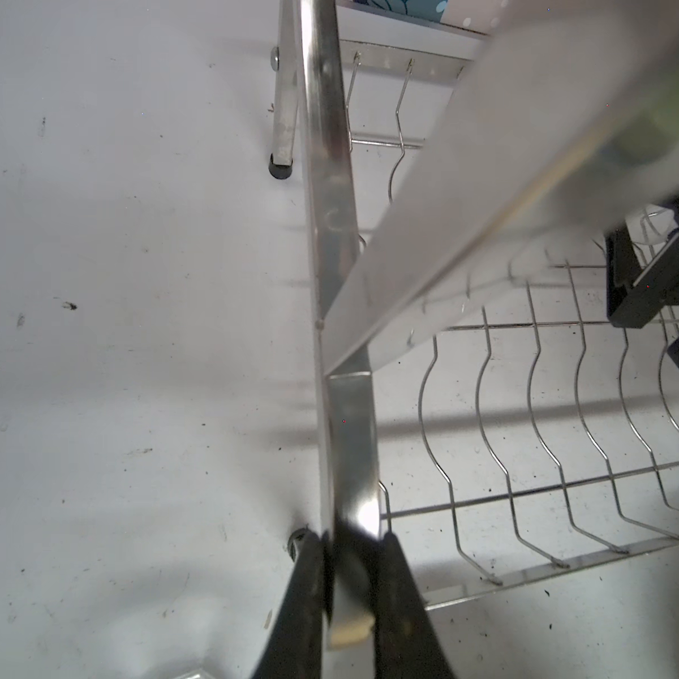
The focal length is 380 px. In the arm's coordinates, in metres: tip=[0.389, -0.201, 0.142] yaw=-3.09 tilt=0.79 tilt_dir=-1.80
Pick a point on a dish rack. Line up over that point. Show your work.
Dish rack: pixel (555, 460)
Where the gripper would land: (345, 552)
Gap right in the picture ≈ 0.182 m
Gap up in the picture ≈ 0.015 m
Picture right, in the arm's axes = (cos(yaw), sin(yaw)) = (cos(-3.09), sin(-3.09)) = (-0.999, -0.052)
Picture up, in the arm's axes = (-sin(yaw), cos(yaw)) = (0.052, -0.999)
Move = gap right × picture right + gap up × picture up = 0.182 × (-0.999, -0.052) + 0.015 × (0.052, -0.999) = (-0.181, -0.024) m
Goal = tip + move = (0.389, -0.201) + (-0.181, -0.024) = (0.208, -0.225) m
Distance to move = √((-0.181)² + (-0.024)²) = 0.183 m
Lined up to begin with (within 0.02 m)? 0.183 ≥ 0.02, so no
